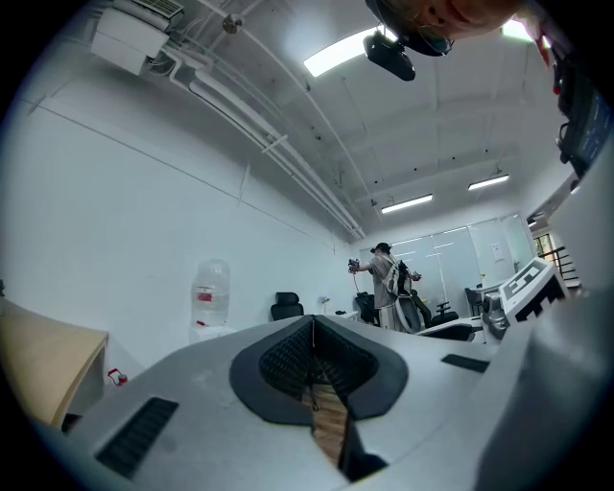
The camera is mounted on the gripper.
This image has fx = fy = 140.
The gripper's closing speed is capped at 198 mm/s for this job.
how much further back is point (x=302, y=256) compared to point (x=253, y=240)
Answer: Approx. 0.76 metres.
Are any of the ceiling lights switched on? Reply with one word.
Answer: Yes
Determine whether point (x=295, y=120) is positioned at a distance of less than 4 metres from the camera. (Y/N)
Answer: Y.
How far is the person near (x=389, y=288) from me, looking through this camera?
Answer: Approx. 1.53 metres.
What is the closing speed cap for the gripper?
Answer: 198 mm/s
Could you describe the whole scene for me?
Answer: This is a wide fisheye view of a white-walled indoor workspace with pipes and long lights along the ceiling. A grey and black device fills the foreground, and a person in a dark cap stands farther back near office chairs and a glass partition. Part of another person's face leans in at the top edge.
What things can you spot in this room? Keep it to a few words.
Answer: People, office chairs, water jug, ceiling lights, pipes, glass partition
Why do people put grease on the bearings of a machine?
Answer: Grease reduces friction and wear so the moving parts turn smoothly and last longer.
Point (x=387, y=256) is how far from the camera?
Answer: Approx. 1.74 metres.
